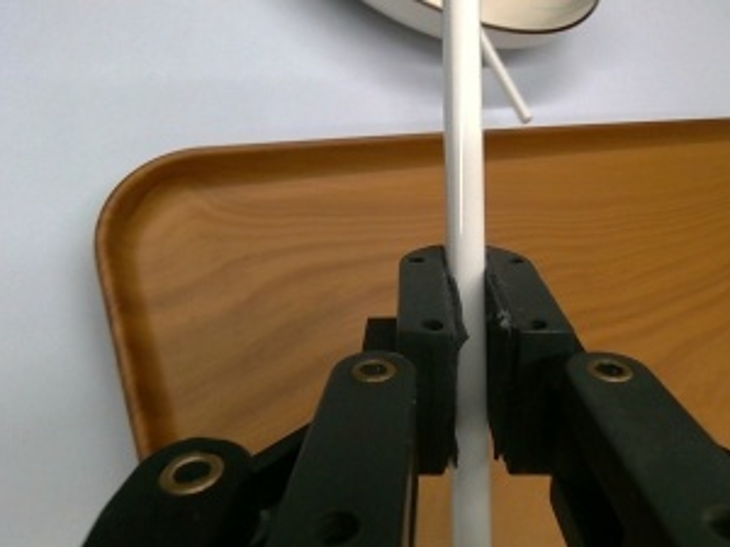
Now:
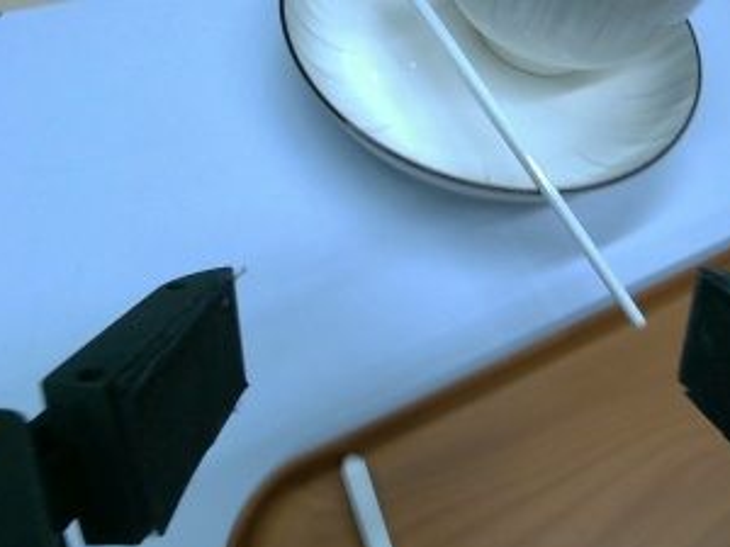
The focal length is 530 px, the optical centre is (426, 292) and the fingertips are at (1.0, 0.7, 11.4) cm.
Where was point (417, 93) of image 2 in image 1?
out of view
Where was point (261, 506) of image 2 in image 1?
[146, 182]
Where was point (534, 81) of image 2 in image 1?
out of view
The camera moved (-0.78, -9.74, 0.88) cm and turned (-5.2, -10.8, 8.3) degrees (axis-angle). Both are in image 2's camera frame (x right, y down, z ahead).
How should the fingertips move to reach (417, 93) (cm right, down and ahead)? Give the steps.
In image 1: out of view, so can't triangulate
Estimated depth ≈ 22.9 cm
Right of the camera = (x - centre x) * depth / focal length = (417 - 426) * 22.9 / 530 = -0.4 cm
Down from the camera = (y - centre y) * depth / focal length = (93 - 292) * 22.9 / 530 = -8.6 cm
From the fingertips = (right, down, depth) - fingertips = (-0.4, -8.6, 22.9) - (1.0, 0.7, 11.4) = (-1.4, -9.3, 11.5) cm
Between the fingers? no
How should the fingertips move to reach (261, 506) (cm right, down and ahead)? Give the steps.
In image 1: (146, 182)
Lens distortion: small
With the camera's turn undone = (146, 182) rotated by (5.2, 10.8, -8.3) degrees = (244, 174)
Parallax in y = 174 - 506 = -332 px
Pixels from centre = 174 - 292 = -118 px
Depth = (focal length * move down - pixels from centre * move ahead) / parallax = (530 * (-9.74) - (-118) * 0.88) / (-332) = (-5162.2 - (-103.84)) / (-332) = -5058.36 / (-332) = 15.2 cm
Right of the camera = (x - centre x) * depth / focal length = (261 - 426) * 15.2 / 530 = -4.7 cm
Down from the camera = (y - centre y) * depth / focal length = (506 - 292) * 15.2 / 530 = 6.1 cm
From the fingertips = (right, down, depth) - fingertips = (-4.7, 6.1, 15.2) - (1.0, 0.7, 11.4) = (-5.7, 5.4, 3.8) cm
Between the fingers? no
